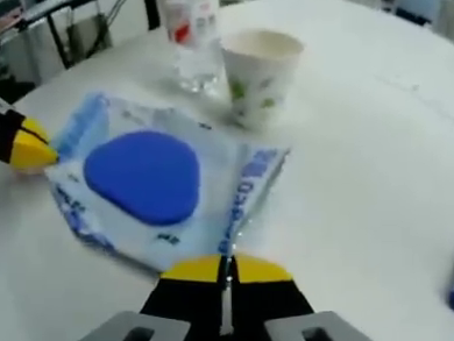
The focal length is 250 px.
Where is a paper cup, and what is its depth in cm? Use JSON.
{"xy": [262, 57], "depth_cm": 17.8}
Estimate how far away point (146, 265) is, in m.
0.141
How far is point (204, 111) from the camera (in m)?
0.267
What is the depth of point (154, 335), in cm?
5.0
